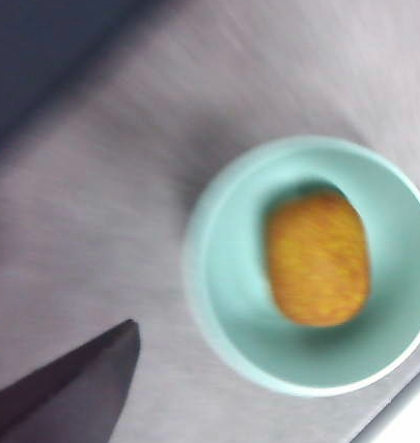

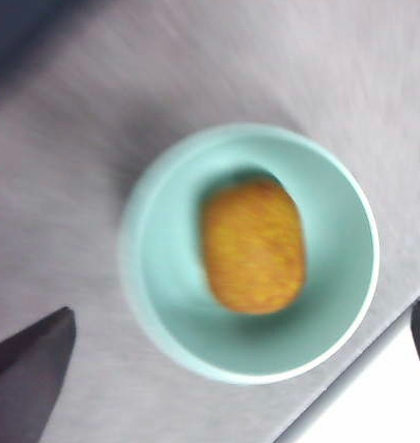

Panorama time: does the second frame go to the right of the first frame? yes
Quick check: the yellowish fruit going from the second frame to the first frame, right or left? right
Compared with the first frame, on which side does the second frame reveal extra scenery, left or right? right
